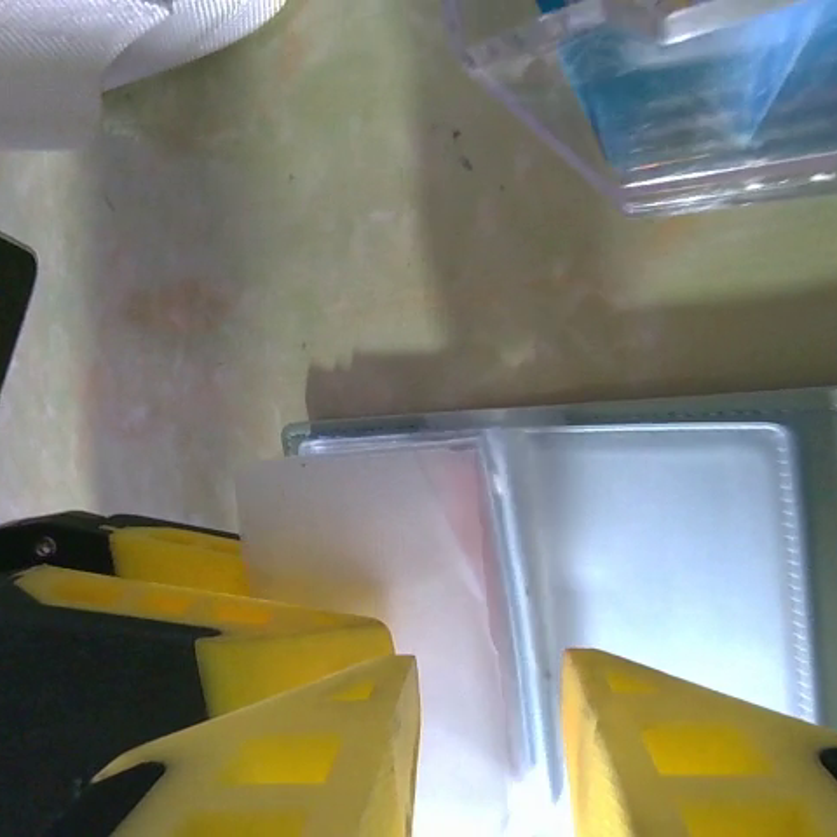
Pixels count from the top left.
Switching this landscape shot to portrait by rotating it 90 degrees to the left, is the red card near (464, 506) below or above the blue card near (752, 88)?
below
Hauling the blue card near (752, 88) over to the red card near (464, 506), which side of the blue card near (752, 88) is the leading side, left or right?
left
